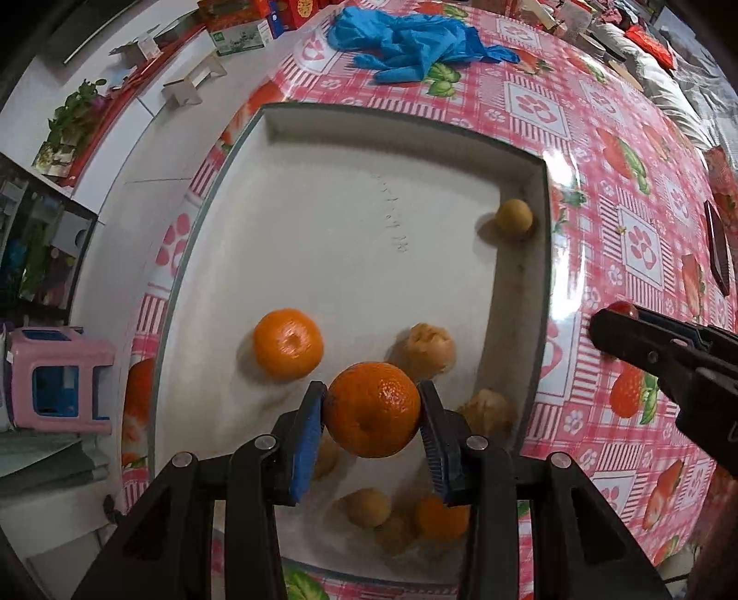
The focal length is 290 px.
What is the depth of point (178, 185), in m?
0.843
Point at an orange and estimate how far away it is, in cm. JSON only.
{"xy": [372, 403], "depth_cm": 9.9}
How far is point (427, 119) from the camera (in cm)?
15.5
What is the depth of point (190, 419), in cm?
15.8
